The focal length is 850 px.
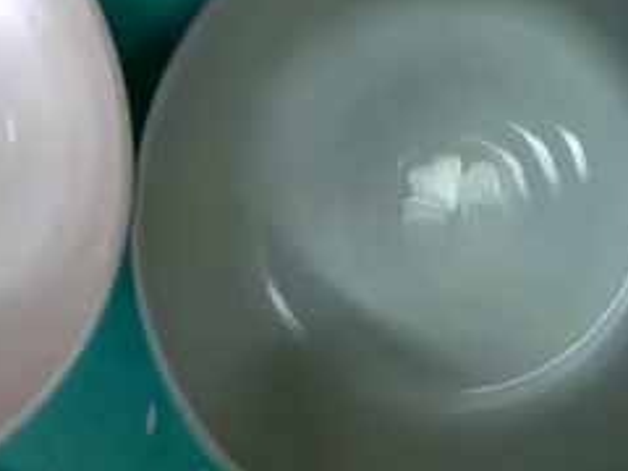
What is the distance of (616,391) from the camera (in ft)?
0.604

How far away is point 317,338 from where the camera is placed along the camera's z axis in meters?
0.184

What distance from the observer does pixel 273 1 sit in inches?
6.49

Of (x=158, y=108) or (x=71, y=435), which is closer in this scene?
(x=158, y=108)

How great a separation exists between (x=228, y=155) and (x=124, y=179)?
0.040 meters

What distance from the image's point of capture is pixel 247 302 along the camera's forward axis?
0.577 ft

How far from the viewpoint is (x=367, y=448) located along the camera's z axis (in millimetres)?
180

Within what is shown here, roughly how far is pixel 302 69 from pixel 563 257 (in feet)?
0.231

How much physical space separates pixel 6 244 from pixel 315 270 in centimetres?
6.4

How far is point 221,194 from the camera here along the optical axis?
0.172m

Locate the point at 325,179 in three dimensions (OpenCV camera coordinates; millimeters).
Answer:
(2, -12, 181)

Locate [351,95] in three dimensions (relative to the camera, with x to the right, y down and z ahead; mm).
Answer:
(8, -29, 179)

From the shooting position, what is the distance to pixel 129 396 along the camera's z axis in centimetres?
19.1

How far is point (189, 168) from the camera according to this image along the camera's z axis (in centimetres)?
16.6

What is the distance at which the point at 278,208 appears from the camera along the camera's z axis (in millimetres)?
179

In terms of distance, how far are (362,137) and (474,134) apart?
0.080ft

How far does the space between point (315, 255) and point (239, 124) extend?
33 millimetres

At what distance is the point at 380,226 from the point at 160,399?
63 mm

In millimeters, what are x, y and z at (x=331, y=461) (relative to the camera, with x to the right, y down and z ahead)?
(3, 46, 173)

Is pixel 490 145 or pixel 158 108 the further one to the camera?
pixel 490 145
